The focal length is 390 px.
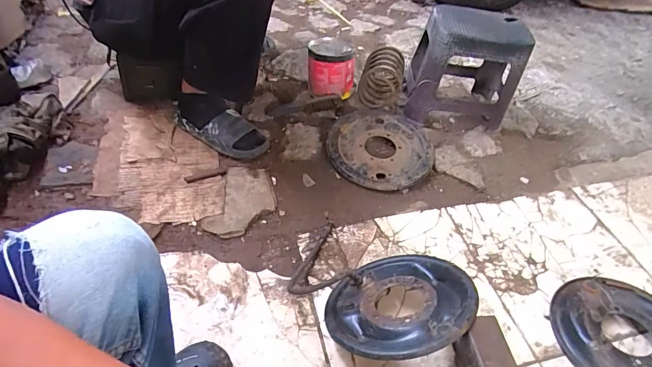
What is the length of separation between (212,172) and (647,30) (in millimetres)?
2230

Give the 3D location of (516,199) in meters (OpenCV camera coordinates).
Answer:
(0.515, 0.045, 1.065)

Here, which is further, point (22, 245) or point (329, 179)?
point (329, 179)

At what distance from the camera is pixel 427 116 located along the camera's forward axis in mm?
1233

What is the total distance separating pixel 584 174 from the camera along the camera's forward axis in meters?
1.148

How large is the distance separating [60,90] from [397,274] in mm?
1049

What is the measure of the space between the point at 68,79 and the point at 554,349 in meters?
1.406

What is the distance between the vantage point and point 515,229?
994mm

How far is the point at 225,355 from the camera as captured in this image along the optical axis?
2.206ft

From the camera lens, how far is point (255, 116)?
3.912 feet

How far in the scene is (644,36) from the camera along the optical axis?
6.210ft

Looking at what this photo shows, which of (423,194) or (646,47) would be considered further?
(646,47)

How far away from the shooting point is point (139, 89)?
1118 mm

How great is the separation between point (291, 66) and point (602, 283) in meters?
1.130

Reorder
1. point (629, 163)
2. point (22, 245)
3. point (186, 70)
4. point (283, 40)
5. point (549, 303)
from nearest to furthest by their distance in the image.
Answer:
point (22, 245), point (549, 303), point (186, 70), point (629, 163), point (283, 40)

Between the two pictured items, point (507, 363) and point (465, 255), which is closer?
point (507, 363)

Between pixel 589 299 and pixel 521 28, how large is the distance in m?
0.724

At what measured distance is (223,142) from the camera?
1.045m

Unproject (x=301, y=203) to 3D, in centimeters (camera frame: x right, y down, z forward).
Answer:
(-6.3, 5.1, 101.3)

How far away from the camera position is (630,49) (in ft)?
5.795

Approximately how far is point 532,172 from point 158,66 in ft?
3.474

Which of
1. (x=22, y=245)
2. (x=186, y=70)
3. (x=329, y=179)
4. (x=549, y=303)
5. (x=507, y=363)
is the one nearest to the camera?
(x=22, y=245)

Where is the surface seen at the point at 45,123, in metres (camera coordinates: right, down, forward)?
(-0.690, -0.148, 0.968)
